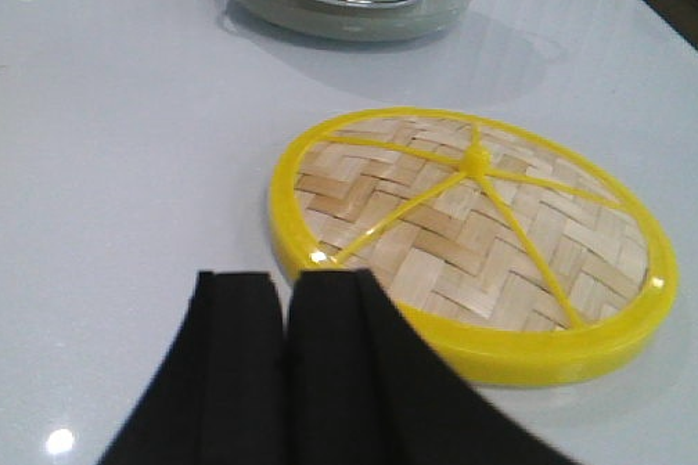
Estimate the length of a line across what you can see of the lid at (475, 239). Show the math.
Real size ≈ 21.4 cm
Opposite edges: (297, 138), (649, 338)
Apparent size = √((649 − 297)² + (338 − 138)²) = 405 px
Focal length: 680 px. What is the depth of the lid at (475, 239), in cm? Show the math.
Distance = focal length × real size / apparent size = 680 × 21.4 / 405 = 35.9 cm
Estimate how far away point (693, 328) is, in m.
0.349
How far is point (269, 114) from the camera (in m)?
0.493
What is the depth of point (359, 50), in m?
0.605
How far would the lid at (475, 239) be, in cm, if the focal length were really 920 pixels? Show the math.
Distance = focal length × real size / apparent size = 920 × 21.4 / 405 = 48.6 cm
